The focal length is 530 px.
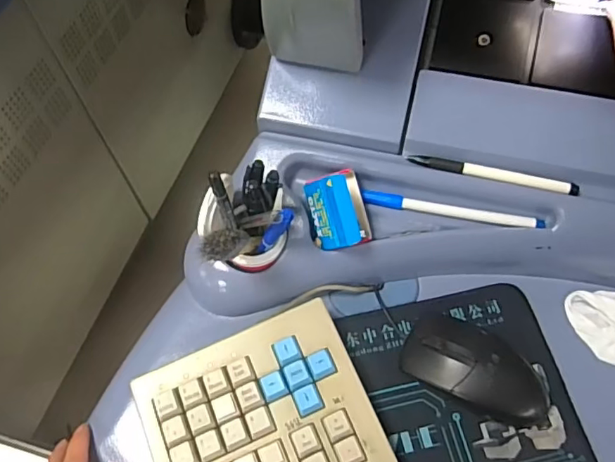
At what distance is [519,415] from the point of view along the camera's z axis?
15.26 inches

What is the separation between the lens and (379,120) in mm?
437

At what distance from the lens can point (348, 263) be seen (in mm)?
430

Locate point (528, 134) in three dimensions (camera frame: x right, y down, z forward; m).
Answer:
(0.184, -0.081, 0.438)

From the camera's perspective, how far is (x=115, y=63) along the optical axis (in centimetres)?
95.6

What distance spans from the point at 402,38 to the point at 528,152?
14.2 centimetres

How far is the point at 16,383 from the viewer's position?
922mm

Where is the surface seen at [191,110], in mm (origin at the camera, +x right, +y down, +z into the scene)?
(-272, -284, 1244)

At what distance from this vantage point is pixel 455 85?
0.445 metres

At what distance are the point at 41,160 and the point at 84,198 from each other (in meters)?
0.145

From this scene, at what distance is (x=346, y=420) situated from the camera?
0.376m

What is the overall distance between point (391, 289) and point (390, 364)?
0.066 meters

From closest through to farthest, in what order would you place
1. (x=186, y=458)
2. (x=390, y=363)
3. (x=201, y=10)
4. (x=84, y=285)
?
(x=186, y=458) < (x=390, y=363) < (x=84, y=285) < (x=201, y=10)

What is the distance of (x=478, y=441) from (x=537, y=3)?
0.350 meters

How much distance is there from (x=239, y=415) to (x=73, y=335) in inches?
30.94

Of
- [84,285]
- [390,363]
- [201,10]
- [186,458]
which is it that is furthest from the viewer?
[201,10]

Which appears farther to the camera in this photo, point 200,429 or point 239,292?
point 239,292

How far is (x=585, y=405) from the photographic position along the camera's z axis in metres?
0.400

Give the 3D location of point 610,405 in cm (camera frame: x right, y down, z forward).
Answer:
(22.9, 13.2, 39.9)

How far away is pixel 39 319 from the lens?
3.064ft

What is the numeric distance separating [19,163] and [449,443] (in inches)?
28.26

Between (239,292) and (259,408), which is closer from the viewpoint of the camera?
(259,408)

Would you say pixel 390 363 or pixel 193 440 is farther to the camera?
pixel 390 363
